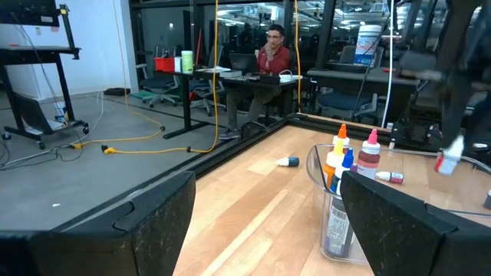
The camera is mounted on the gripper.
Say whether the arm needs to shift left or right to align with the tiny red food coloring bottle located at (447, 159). right
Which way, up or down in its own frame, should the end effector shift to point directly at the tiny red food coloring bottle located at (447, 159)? down
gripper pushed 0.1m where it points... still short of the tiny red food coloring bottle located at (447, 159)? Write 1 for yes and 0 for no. 1
